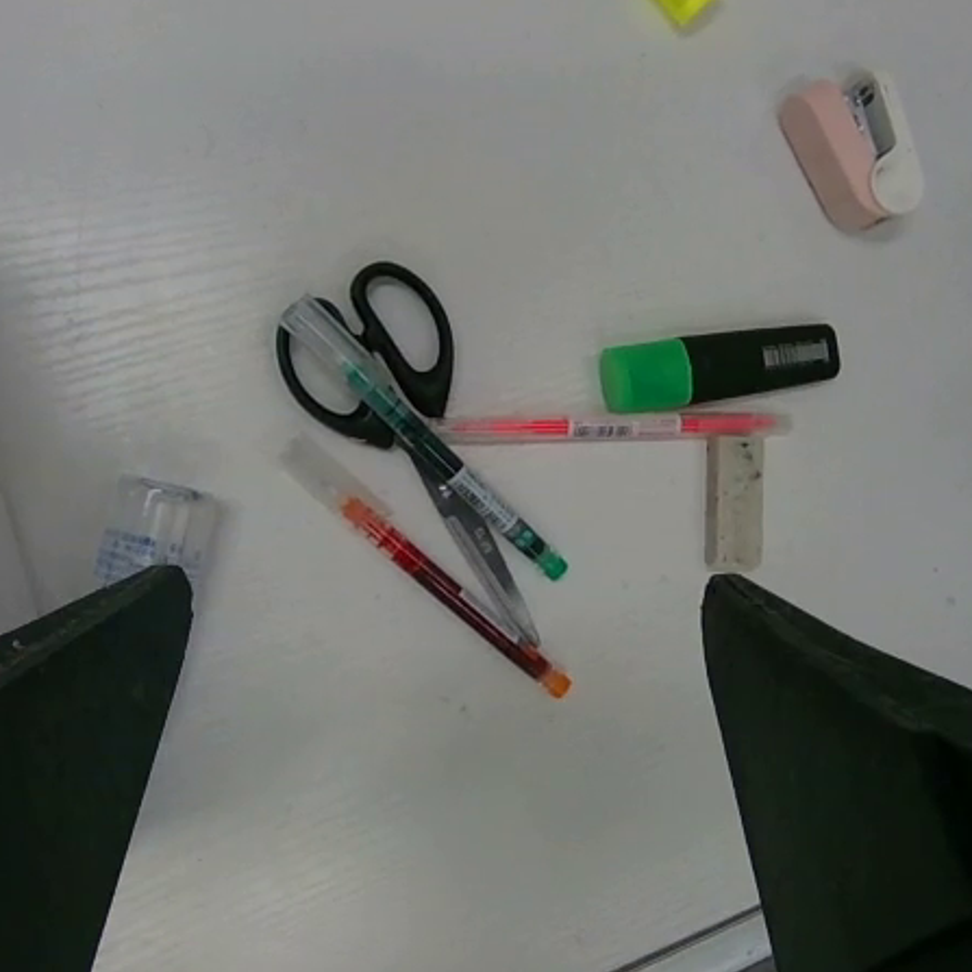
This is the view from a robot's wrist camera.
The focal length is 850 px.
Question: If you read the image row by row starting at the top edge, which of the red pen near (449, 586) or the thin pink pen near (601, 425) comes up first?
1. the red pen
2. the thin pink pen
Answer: 2

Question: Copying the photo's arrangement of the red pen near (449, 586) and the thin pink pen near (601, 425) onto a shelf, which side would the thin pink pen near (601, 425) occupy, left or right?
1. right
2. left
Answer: 1

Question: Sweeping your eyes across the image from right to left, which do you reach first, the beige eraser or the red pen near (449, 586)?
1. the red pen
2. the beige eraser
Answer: 2

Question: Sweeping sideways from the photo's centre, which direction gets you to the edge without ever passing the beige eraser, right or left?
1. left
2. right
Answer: 1

